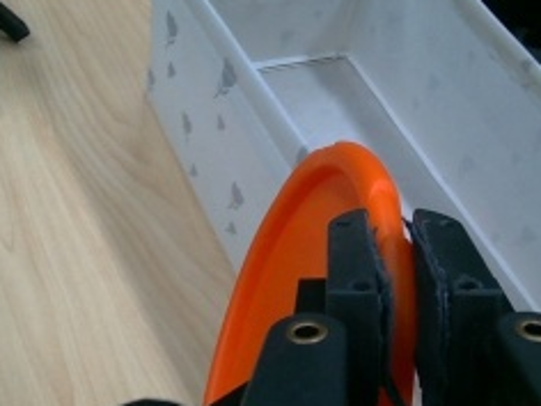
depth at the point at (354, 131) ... 579 millimetres
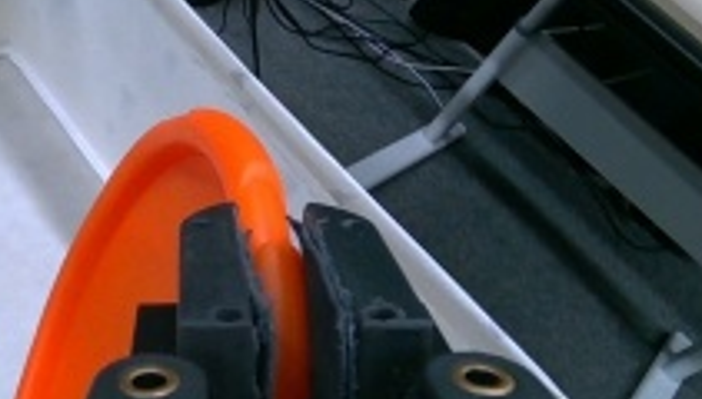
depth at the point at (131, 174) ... 199 millimetres
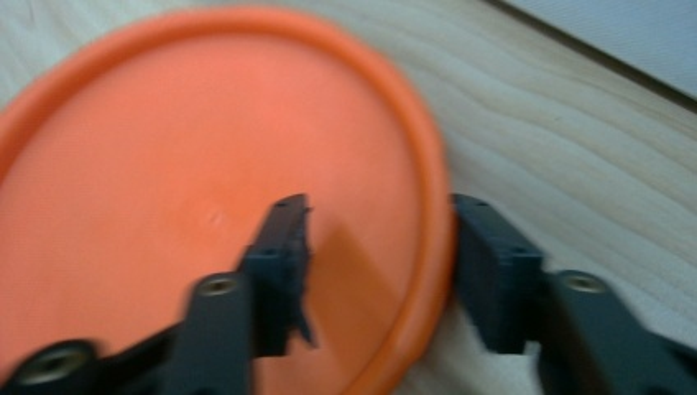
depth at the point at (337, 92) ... 122 millimetres
